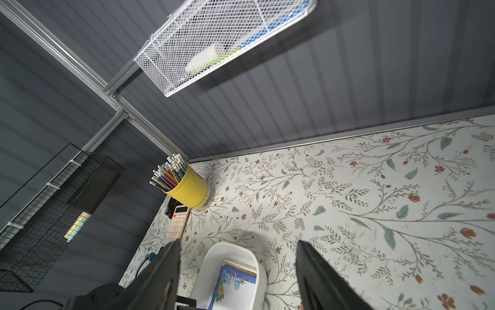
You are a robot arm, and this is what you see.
Horizontal alignment with the white storage box @ column 224, row 250 requires moving which way, left or right? Reply in plain English.
From what I can see, left.
How far must the jaws travel forward to reach the level of the white storage box @ column 224, row 250? Reply in plain English.
Close to 22.1 cm.
